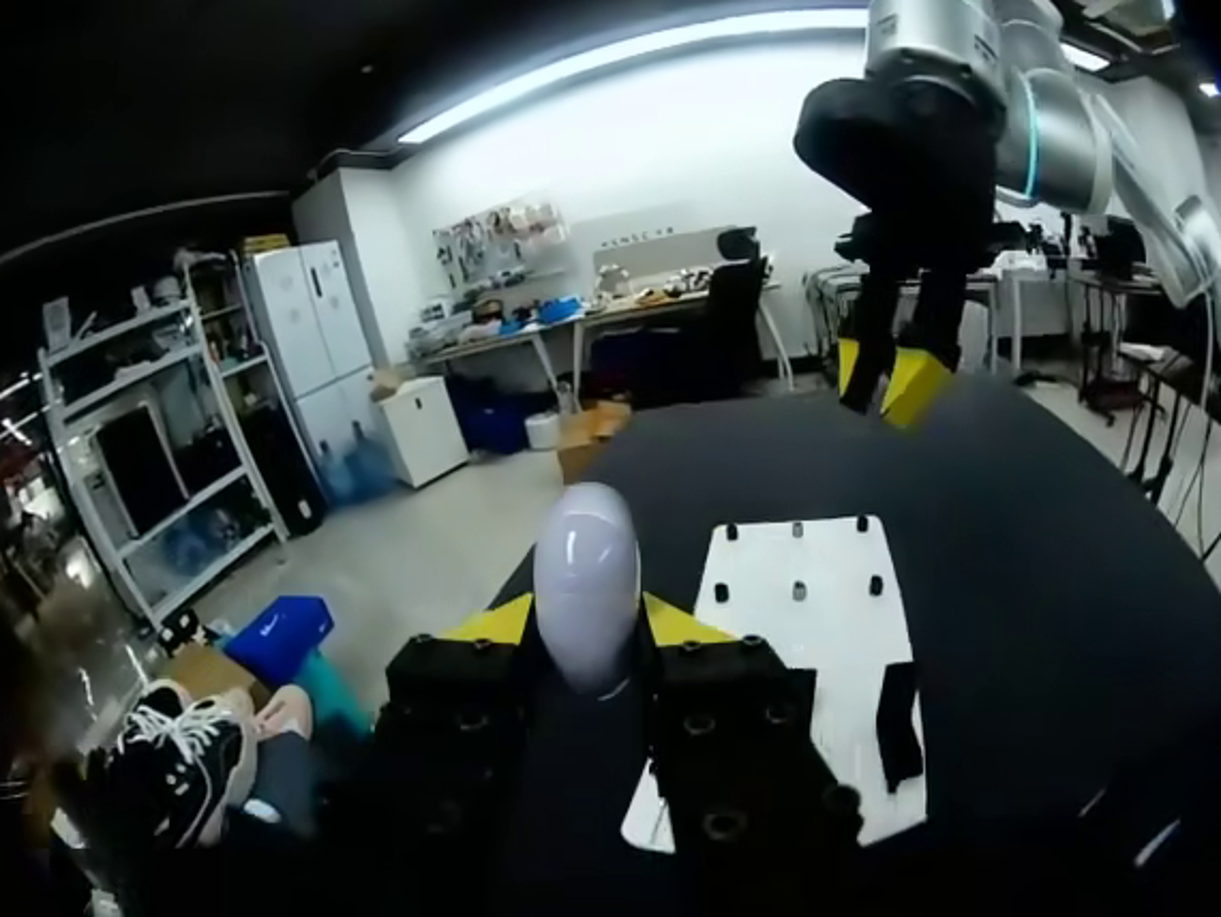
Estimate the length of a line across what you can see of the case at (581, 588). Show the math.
Actual span ~ 2.2 cm
Edges: (534, 588), (639, 588)
Span in pixels = 639 - 534 = 105 px
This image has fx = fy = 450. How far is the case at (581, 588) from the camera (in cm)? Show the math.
Depth = focal length * actual span / span in pixels = 450 * 2.2 / 105 = 9.4 cm
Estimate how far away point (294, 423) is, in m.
2.61
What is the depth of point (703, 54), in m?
2.32
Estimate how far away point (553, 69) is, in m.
2.22
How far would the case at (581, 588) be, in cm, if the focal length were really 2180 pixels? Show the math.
Depth = focal length * actual span / span in pixels = 2180 * 2.2 / 105 = 45.7 cm
